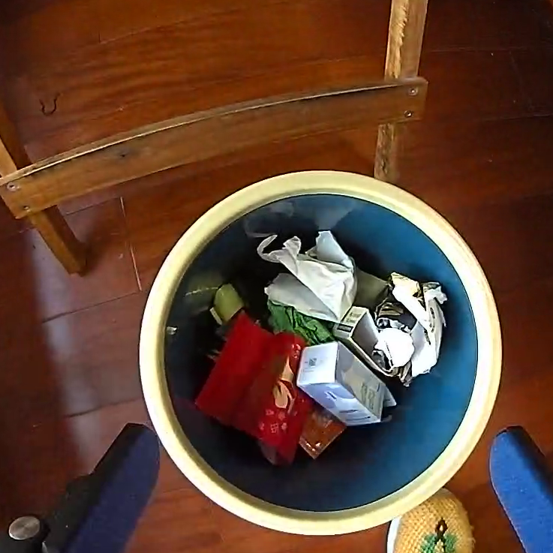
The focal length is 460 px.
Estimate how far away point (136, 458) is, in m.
0.097
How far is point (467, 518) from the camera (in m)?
0.499
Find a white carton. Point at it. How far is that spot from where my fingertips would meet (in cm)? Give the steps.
Where the fingertips would meet: at (322, 432), depth ≈ 13.1 cm
White carton: at (332, 374), depth ≈ 34.1 cm
Forward = object depth − fingertip depth = 34.1 − 13.1 = 21.0 cm
Right of the fingertips ≈ 0.7 cm
Down from the fingertips ≈ 1.2 cm
Total distance = √(forward² + right² + down²) = √(21.0² + 0.7² + 1.2²) = 21.0 cm
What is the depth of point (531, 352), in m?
0.563
